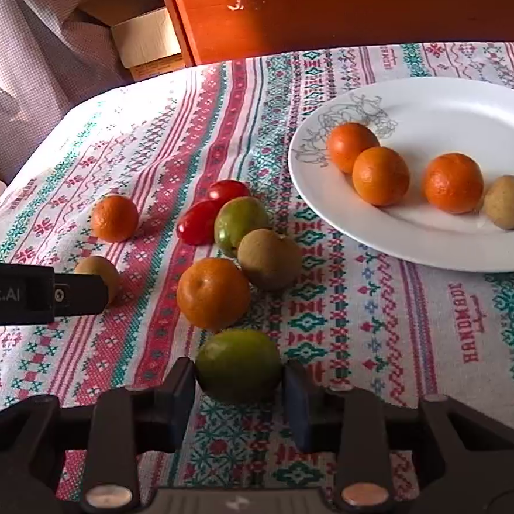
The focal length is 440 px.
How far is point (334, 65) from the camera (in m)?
0.36
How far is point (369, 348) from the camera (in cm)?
17.0
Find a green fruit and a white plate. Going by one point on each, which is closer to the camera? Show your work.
Green fruit: pixel (238, 366), depth: about 13.3 cm
White plate: pixel (446, 241), depth: about 18.7 cm
Comparison: 13.3 < 18.7
Closer: green fruit
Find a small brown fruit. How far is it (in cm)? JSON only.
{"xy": [509, 201], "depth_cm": 17.4}
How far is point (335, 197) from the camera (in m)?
0.22
